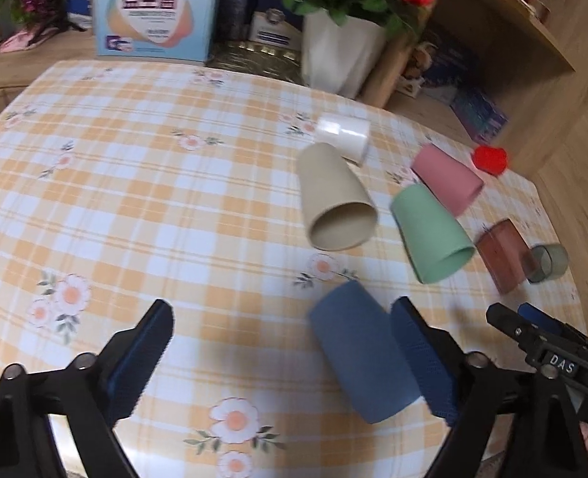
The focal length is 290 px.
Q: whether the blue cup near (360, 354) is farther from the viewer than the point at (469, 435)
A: Yep
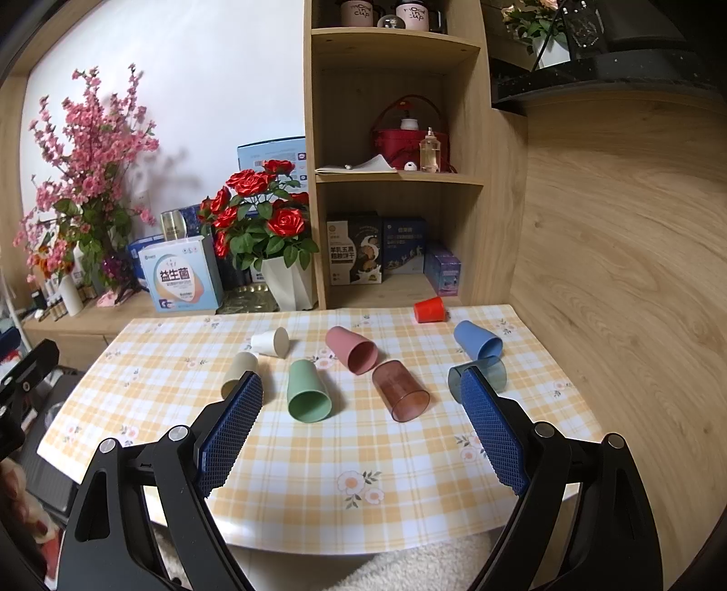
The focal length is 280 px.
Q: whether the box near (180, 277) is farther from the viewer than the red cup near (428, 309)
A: Yep
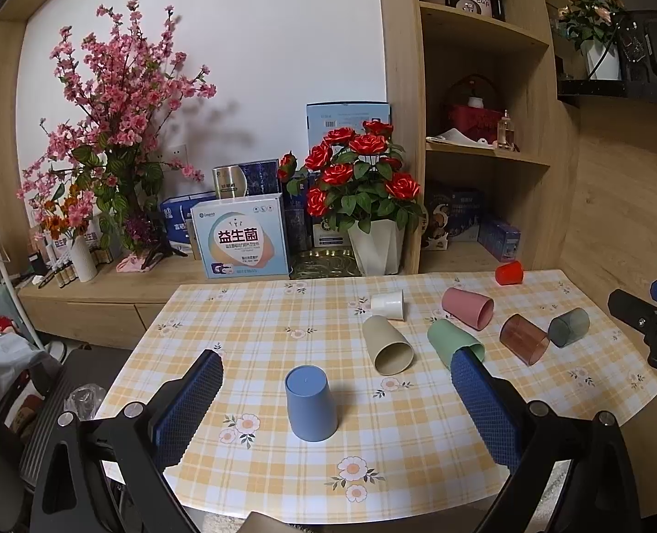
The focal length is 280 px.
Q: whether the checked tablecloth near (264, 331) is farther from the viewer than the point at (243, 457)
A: Yep
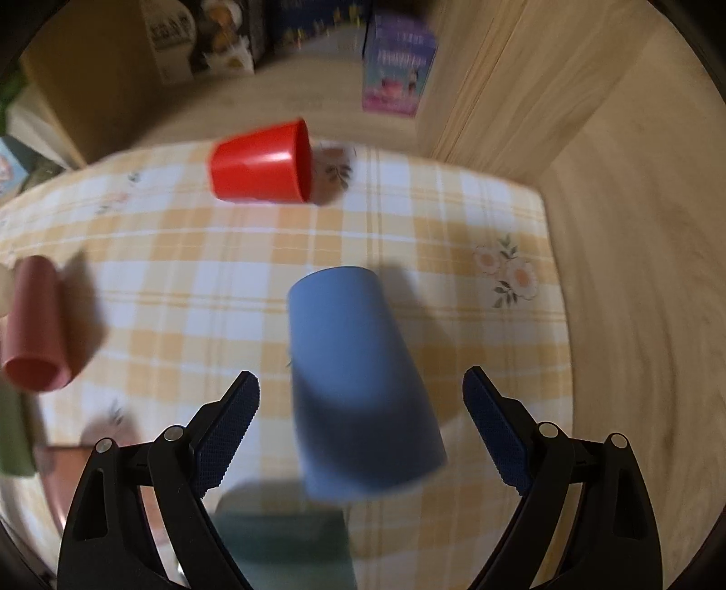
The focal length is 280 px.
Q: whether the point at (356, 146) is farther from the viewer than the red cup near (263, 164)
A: Yep
